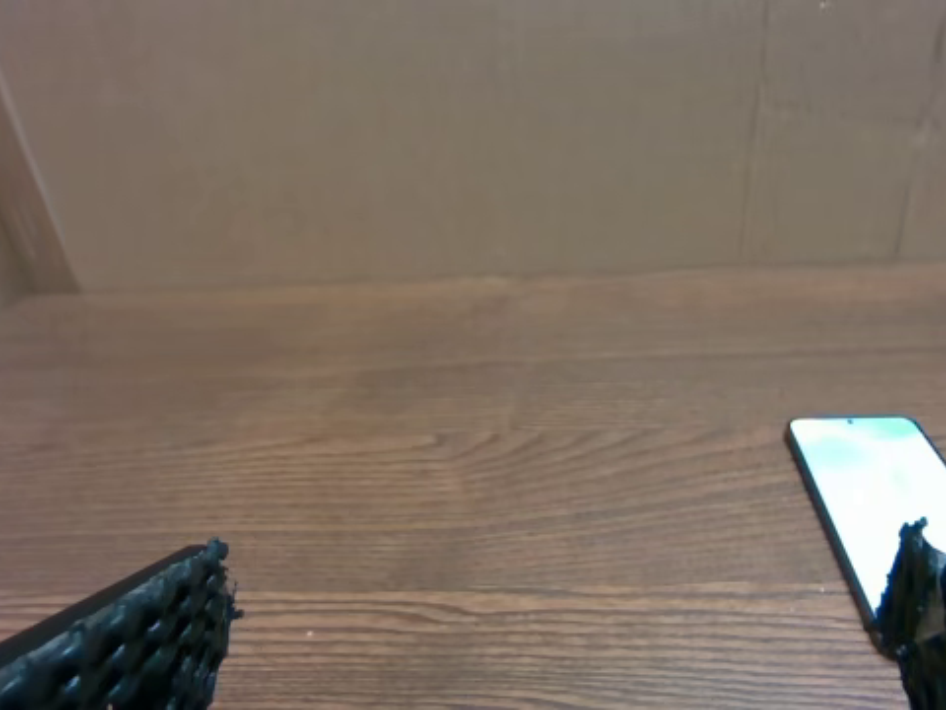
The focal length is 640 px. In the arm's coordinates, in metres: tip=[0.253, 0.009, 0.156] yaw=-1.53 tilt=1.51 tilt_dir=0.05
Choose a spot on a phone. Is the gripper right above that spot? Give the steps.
Phone: pixel (881, 484)
Going straight down, the gripper lands: below the picture
Error right in the picture ≈ 0.174 m
Error up in the picture ≈ 0.192 m
Picture right, in the arm's axes = (cos(yaw), sin(yaw)) = (cos(-1.53), sin(-1.53)) = (0.041, -0.999)
Picture up, in the arm's axes = (-sin(yaw), cos(yaw)) = (0.999, 0.041)
Move = error right * picture right + error up * picture up = 0.174 * (0.041, -0.999) + 0.192 * (0.999, 0.041) = (0.199, -0.166) m
Goal = tip + move = (0.253, 0.009) + (0.199, -0.166) = (0.452, -0.157) m
Distance to move = sqrt(0.199^2 + (-0.166)^2) = 0.259 m
Lined up (within 0.02 m)? 0.259 >= 0.02, so no
